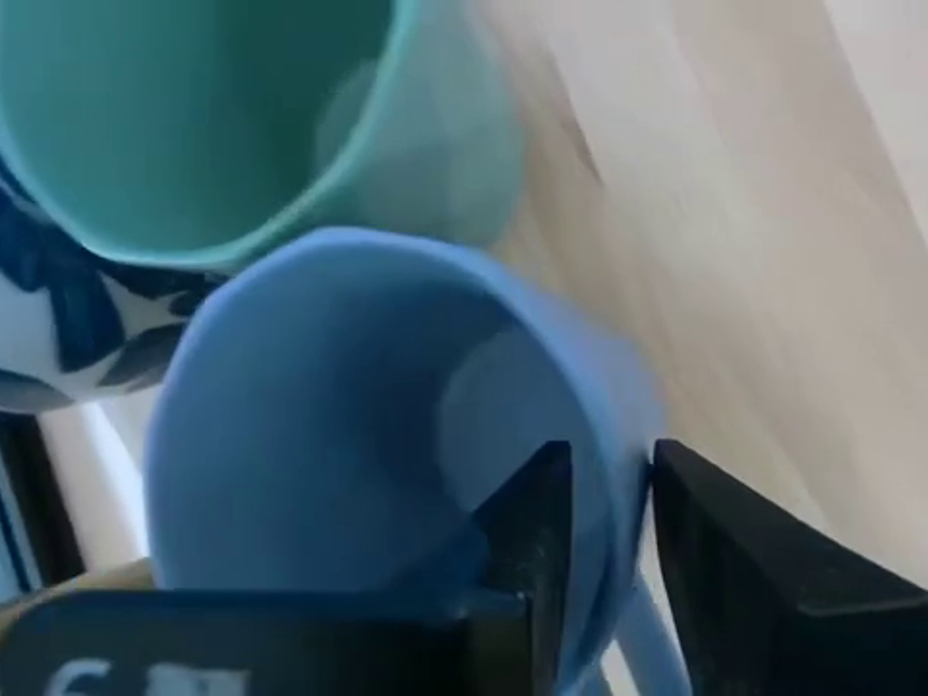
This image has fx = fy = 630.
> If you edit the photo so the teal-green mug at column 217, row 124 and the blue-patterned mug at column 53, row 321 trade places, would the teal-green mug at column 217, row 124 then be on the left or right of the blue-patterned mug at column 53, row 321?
Left
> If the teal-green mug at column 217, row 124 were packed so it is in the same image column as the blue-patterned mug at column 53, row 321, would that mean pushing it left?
Yes
